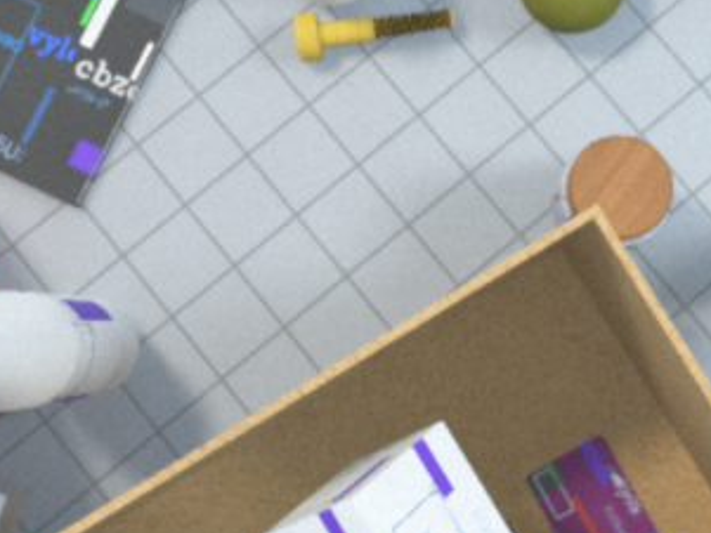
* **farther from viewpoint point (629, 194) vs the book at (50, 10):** book at (50, 10)
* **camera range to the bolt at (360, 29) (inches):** 29
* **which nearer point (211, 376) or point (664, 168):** point (664, 168)
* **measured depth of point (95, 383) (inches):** 28
